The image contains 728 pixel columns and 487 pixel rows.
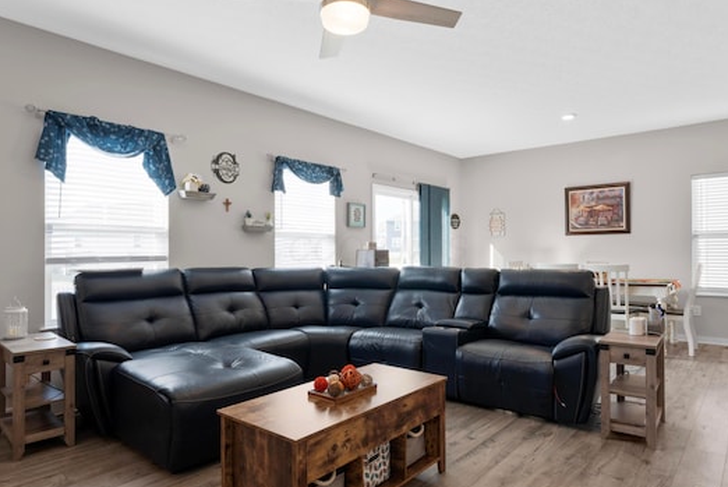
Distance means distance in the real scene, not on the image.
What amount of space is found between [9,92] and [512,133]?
16.8 ft

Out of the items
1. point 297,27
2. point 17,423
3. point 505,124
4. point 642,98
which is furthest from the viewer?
point 505,124

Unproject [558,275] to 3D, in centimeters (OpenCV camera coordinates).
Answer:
(148, 25, 350)

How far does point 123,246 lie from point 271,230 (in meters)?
1.40

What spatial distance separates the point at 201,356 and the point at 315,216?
8.48 feet

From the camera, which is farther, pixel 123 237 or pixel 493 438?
pixel 123 237

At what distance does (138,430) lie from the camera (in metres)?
2.54

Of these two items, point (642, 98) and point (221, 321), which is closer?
point (221, 321)

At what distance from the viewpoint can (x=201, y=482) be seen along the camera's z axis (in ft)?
7.57

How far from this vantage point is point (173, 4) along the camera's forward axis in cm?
292

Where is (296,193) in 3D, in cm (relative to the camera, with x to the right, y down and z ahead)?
(-72, -54, 503)

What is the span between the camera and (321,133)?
5.30 meters

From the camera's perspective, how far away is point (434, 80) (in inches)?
163

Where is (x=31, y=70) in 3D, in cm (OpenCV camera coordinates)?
(-226, -118, 326)

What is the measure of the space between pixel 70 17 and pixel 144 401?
2505mm

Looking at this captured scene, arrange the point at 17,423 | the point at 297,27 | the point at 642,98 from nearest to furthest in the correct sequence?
1. the point at 17,423
2. the point at 297,27
3. the point at 642,98

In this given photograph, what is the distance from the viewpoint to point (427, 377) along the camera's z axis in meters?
2.42

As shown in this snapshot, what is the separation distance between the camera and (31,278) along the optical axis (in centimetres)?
326

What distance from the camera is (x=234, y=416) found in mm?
1859

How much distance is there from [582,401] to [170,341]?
111 inches

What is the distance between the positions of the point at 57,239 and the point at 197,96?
1.64 metres

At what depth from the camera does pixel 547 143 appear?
6495 mm

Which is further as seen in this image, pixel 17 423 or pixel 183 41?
pixel 183 41
